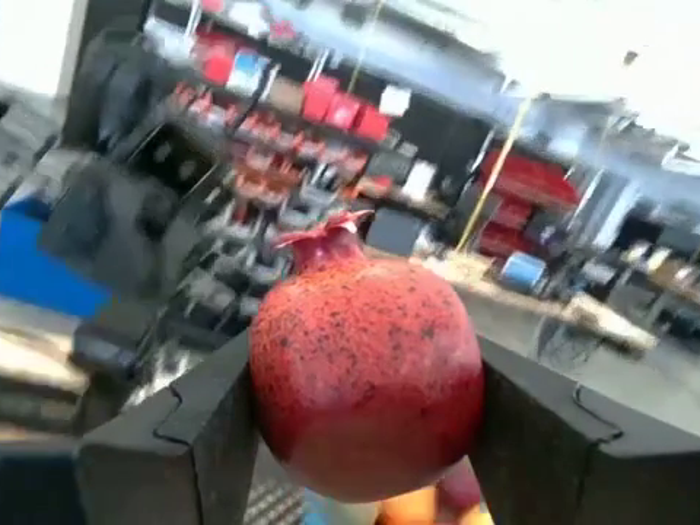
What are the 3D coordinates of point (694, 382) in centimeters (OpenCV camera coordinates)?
(339.0, 119.1, 492.4)

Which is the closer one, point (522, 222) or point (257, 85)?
point (257, 85)

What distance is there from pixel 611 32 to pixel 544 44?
1.812 feet

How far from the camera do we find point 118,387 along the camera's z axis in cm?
51.0

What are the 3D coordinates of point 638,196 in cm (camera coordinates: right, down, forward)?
(302.3, -70.1, 522.0)

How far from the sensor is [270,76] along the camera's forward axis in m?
2.002

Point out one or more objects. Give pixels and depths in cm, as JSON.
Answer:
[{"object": "dark red ball", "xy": [363, 366], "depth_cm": 7.7}]

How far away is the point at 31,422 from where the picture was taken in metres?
0.490

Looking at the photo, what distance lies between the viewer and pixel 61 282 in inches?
78.95

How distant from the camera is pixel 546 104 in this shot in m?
4.954

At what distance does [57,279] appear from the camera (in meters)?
1.998

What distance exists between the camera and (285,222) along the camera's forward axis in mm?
2170

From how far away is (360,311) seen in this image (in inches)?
3.16

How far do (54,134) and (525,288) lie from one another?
2645 mm

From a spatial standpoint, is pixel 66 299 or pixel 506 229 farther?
pixel 506 229

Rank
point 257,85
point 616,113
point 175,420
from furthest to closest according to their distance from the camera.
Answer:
point 616,113 → point 257,85 → point 175,420

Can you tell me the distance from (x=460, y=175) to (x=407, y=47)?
1376 mm

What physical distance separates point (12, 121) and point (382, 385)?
0.245 m
